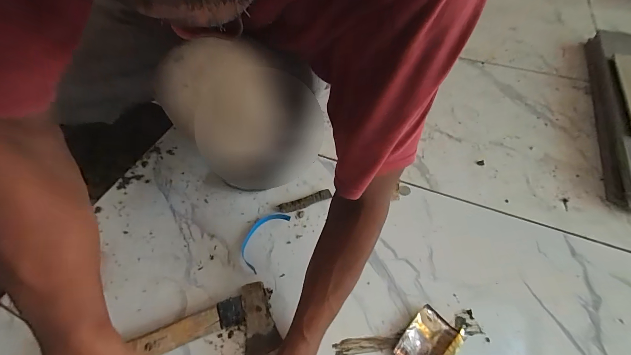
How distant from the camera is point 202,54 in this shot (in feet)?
0.762

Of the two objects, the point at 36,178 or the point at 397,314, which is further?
the point at 397,314

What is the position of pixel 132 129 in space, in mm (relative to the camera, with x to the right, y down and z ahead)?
(-429, -113, 653)

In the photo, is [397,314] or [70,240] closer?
[70,240]

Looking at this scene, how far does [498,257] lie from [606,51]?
0.701m

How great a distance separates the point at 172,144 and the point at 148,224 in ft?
0.692

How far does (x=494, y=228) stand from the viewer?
1.688 feet

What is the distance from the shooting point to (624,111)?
1.975 ft

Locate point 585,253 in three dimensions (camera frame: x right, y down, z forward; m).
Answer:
(0.470, 0.133, 0.485)

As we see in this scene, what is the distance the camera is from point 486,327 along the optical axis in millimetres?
422

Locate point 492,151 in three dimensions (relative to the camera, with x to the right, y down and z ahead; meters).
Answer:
(0.394, -0.058, 0.618)

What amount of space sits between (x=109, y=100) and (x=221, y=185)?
0.823 ft

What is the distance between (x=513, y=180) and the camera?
57.2cm

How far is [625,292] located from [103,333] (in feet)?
2.328

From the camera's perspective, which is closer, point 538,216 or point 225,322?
point 225,322

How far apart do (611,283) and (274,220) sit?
574 mm

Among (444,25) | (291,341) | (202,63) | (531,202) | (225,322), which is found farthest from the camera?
(531,202)

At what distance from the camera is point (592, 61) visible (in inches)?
30.15

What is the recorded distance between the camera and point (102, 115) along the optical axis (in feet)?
1.657

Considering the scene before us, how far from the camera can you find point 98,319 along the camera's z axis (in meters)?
0.232

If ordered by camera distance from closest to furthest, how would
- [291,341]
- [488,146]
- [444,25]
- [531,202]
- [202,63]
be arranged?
[444,25]
[202,63]
[291,341]
[531,202]
[488,146]

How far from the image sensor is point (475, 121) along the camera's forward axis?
0.678m

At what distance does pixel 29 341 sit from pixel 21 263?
1.274 ft
